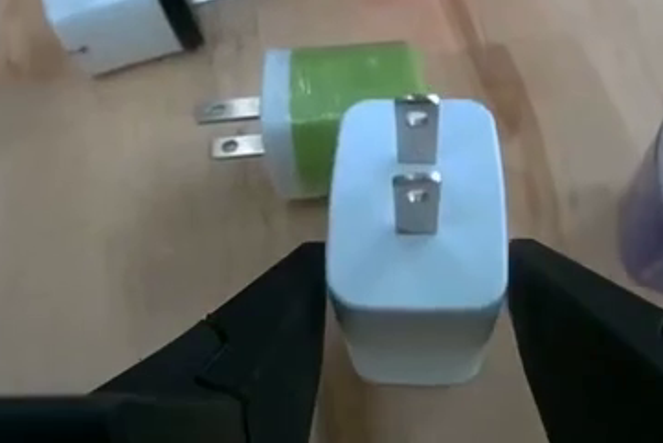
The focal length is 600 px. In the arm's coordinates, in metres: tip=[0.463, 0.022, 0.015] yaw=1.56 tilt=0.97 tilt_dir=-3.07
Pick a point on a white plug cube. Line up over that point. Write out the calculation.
White plug cube: at (414, 239)
Going straight down, the gripper lands at: (433, 274)
Error right in the picture ~ -0.003 m
Error up in the picture ~ -0.002 m
Picture right, in the arm's axes = (cos(yaw), sin(yaw)) = (cos(1.56), sin(1.56)) = (0.011, 1.000)
Picture up, in the arm's axes = (-sin(yaw), cos(yaw)) = (-1.000, 0.011)
Move = error right * picture right + error up * picture up = -0.003 * (0.011, 1.000) + (-0.002) * (-1.000, 0.011) = (0.002, -0.003) m
Goal = tip + move = (0.463, 0.022) + (0.002, -0.003) = (0.465, 0.019) m
Distance to move = sqrt(0.002**2 + (-0.003)**2) = 0.004 m
Lined up to begin with (within 0.02 m)? 0.004 < 0.02, so yes
